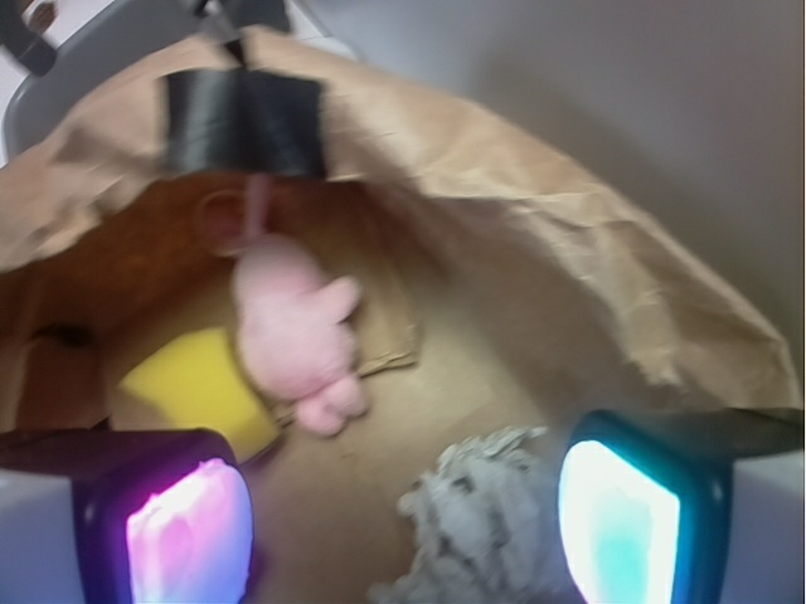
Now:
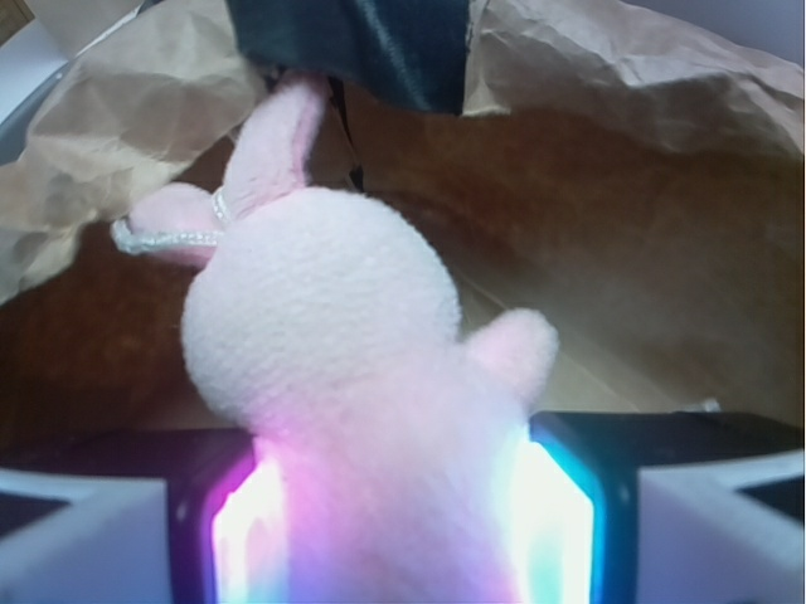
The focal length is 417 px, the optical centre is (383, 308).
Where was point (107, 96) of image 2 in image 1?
[91, 143]
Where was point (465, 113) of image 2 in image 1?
[329, 180]
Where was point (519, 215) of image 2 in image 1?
[450, 223]
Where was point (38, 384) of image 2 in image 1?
[66, 283]
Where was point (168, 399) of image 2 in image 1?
[162, 307]
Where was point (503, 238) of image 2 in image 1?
[438, 237]
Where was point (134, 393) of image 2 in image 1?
[138, 297]
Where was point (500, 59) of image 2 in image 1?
[351, 151]
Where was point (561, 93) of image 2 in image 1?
[392, 183]
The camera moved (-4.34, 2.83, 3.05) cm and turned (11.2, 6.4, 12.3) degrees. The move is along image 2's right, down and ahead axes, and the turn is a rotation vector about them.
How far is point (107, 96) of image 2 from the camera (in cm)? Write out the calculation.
Same point in image 1: (91, 143)
Lens distortion: too large to triangulate
Estimated depth ≈ 6.1 cm
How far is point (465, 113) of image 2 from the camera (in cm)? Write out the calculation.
Same point in image 1: (329, 180)
Lens distortion: small
With the camera's turn undone = (329, 180) rotated by (-11.2, -6.4, -12.3) degrees = (267, 282)
Shift in x = 267 - 465 = -198 px
Pixels from centre = 267 - 383 = -116 px
Depth = (focal length * move right - pixels from centre * move ahead) / shift = (417 * (-4.34) - (-116) * 3.05) / (-198) = (-1809.78 - (-353.8)) / (-198) = -1455.98 / (-198) = 7.4 cm
